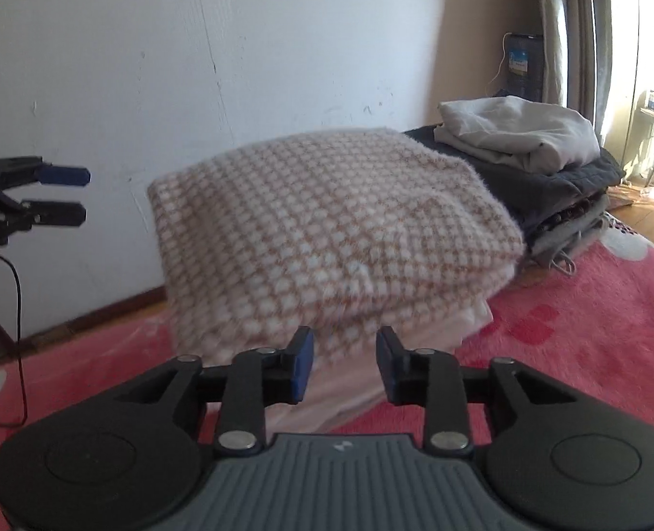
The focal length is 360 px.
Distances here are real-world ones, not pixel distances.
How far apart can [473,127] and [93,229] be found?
121.3cm

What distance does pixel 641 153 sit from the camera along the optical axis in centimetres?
139.2

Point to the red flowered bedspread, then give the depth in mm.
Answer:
(602, 322), 380 mm

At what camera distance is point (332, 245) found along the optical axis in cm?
26.0

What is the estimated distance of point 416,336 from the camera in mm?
296

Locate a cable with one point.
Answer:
[19, 322]

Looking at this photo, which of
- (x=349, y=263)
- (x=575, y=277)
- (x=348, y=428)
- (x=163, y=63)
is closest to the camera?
(x=349, y=263)

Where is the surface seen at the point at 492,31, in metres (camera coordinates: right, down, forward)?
(0.704, -1.014, 1.191)

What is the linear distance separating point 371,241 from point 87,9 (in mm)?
1167

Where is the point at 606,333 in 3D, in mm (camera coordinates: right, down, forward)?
(368, 93, 364)

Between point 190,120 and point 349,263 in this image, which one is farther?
point 190,120

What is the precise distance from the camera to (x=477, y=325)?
1.151ft

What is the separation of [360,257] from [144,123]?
1.045 meters

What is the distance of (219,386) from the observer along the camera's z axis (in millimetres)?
87

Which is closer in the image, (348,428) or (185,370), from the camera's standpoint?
(185,370)

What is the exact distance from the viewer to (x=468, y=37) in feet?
3.890

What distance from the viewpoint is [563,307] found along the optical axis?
41.6cm

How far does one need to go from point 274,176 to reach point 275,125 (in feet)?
3.088

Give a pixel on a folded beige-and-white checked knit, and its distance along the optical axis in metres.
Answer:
[327, 235], 0.265 metres

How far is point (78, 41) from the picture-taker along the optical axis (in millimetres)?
740
